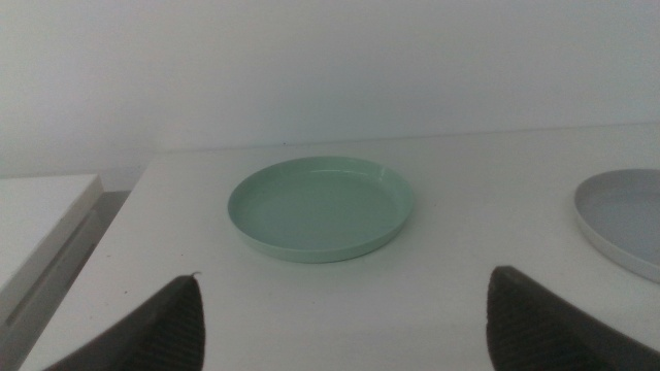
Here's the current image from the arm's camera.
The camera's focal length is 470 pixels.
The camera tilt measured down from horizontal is 29°.
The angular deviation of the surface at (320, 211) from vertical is 90°.
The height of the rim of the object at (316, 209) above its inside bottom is 1.6 centimetres.
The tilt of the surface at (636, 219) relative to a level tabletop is 1°.
